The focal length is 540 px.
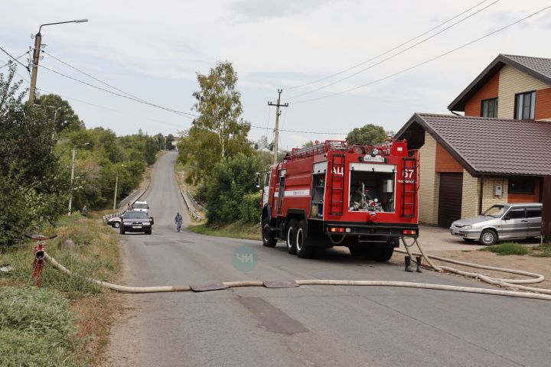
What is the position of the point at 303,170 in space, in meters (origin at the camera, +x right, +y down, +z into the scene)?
(0.82, -0.40, 16.00)

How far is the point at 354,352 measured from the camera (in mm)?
6070

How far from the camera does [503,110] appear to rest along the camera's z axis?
3067 centimetres

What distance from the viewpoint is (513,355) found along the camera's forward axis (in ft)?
19.9

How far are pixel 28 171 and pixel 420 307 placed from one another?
10.6m

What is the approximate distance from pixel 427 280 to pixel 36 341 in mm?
8648

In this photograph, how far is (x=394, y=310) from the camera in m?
8.30

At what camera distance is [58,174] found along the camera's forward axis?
47.5 feet

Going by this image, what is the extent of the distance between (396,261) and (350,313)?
8102 millimetres

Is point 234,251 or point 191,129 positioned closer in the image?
point 234,251

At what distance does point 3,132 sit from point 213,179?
28.6m

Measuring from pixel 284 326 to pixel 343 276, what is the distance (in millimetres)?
4815

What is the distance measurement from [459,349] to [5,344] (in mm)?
4758

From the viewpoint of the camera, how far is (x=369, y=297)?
30.6ft

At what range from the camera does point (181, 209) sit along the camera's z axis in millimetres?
78500

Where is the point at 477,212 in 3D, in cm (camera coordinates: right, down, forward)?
(887, 126, 2384)

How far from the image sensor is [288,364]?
564cm

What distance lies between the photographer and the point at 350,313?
8.06 metres

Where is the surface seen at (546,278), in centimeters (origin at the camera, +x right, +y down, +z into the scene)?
(647, 228, 1296)

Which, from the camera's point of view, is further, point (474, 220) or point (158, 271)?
point (474, 220)

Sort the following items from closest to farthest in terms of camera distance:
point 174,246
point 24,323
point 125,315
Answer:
point 24,323 → point 125,315 → point 174,246

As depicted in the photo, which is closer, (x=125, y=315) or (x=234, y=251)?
(x=125, y=315)

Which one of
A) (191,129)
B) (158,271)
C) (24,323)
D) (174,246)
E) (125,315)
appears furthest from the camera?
(191,129)
